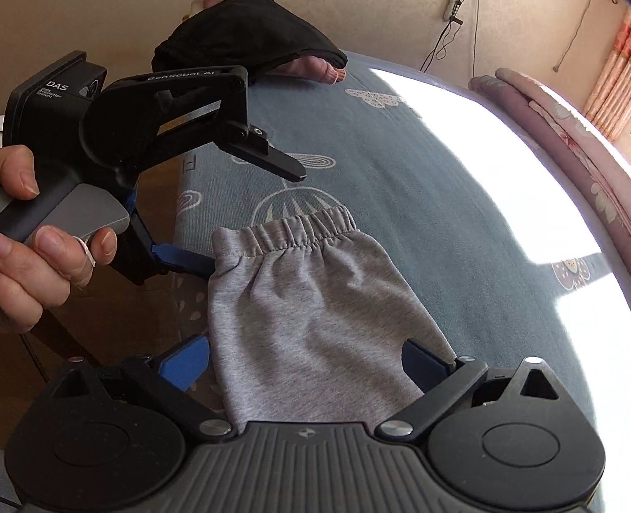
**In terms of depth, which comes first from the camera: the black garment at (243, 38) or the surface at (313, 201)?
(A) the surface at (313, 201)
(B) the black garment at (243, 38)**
(A)

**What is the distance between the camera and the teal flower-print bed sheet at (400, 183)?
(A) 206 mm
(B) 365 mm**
(B)

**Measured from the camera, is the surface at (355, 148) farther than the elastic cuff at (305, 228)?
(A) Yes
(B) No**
(A)

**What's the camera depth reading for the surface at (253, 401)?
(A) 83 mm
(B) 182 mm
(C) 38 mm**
(B)

